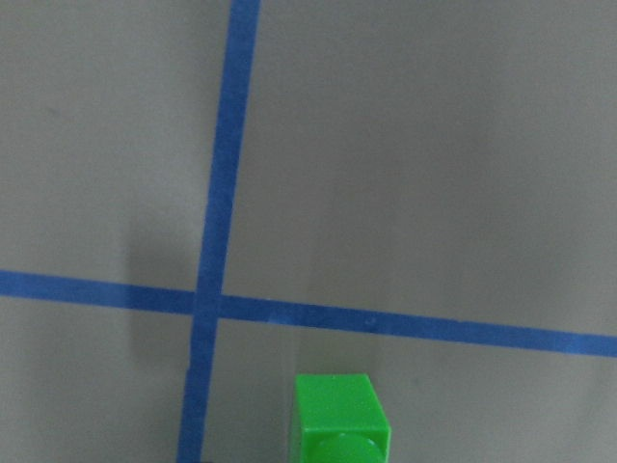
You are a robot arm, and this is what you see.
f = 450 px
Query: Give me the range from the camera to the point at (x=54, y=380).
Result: About 17.8 centimetres
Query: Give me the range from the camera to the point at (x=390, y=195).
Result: About 17.9 centimetres
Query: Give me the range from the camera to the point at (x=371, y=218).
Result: About 18.0 centimetres
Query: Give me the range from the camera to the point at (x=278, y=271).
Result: About 18.0 centimetres
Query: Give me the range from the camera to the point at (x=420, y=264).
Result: About 18.6 centimetres
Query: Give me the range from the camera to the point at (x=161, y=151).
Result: About 16.6 centimetres
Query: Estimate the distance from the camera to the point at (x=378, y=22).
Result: About 16.5 centimetres
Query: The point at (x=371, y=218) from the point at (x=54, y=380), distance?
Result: About 14.3 centimetres
